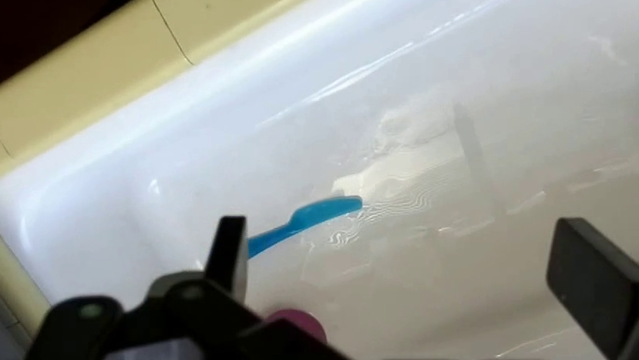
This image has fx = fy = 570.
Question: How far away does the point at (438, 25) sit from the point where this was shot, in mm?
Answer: 503 millimeters

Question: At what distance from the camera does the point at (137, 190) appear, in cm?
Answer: 57.0 centimeters

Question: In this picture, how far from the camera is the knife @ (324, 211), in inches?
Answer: 22.8 inches

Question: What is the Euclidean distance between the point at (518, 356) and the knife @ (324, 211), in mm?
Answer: 260 millimeters

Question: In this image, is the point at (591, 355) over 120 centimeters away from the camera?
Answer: no

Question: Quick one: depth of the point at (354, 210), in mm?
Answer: 577 millimeters

